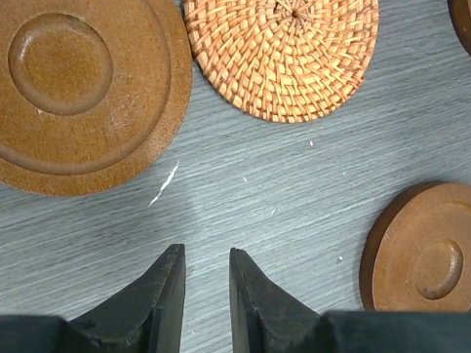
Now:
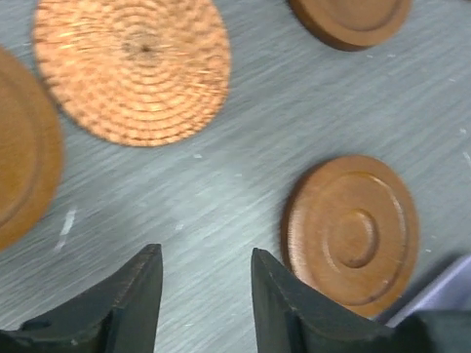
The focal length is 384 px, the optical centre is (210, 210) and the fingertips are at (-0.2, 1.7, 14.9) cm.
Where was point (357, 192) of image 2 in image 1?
[455, 223]
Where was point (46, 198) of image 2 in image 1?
[159, 147]
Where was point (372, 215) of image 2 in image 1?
[462, 251]
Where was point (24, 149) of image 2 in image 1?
[150, 91]
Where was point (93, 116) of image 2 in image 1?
[223, 73]
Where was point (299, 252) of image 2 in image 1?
[381, 268]
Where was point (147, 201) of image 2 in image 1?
[250, 176]
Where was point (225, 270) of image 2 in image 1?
[304, 267]
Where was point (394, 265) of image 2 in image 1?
[466, 307]
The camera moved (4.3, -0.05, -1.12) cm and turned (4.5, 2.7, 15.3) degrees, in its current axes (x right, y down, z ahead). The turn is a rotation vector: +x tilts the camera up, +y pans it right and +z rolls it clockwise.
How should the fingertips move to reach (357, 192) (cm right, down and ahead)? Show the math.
In image 1: (455, 223)
Lens distortion: small
Corrected for the turn = (455, 223) rotated by (-4.5, -2.7, -15.3) degrees = (429, 191)
Disparity in x = 429 - 357 = 72 px
Pixels from centre = 429 - 210 = 219 px
Depth = (focal length * move right - pixels from centre * move ahead) / disparity = (384 * 4.3 - 219 * (-1.12)) / 72 = (1651.2 - (-245.28)) / 72 = 1896.48 / 72 = 26.3 cm
Right of the camera = (x - centre x) * depth / focal length = (357 - 210) * 26.3 / 384 = 10.1 cm
Down from the camera = (y - centre y) * depth / focal length = (192 - 210) * 26.3 / 384 = -1.2 cm
From the fingertips = (right, down, depth) - fingertips = (10.1, -1.2, 26.3) - (-0.2, 1.7, 14.9) = (10.3, -2.9, 11.4) cm
If I closed now, would that point be between the fingertips? no
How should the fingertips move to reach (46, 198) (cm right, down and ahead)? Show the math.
In image 1: (159, 147)
Lens distortion: small
Corrected for the turn = (159, 147) rotated by (-4.5, -2.7, -15.3) degrees = (130, 195)
Disparity in x = 130 - 46 = 84 px
Pixels from centre = 130 - 210 = -80 px
Depth = (focal length * move right - pixels from centre * move ahead) / disparity = (384 * 4.3 - (-80) * (-1.12)) / 84 = (1651.2 - 89.6) / 84 = 1561.6 / 84 = 18.6 cm
Right of the camera = (x - centre x) * depth / focal length = (46 - 210) * 18.6 / 384 = -7.9 cm
Down from the camera = (y - centre y) * depth / focal length = (198 - 210) * 18.6 / 384 = -0.6 cm
From the fingertips = (right, down, depth) - fingertips = (-7.9, -0.6, 18.6) - (-0.2, 1.7, 14.9) = (-7.7, -2.3, 3.7) cm
If I closed now, would that point be between the fingertips? no
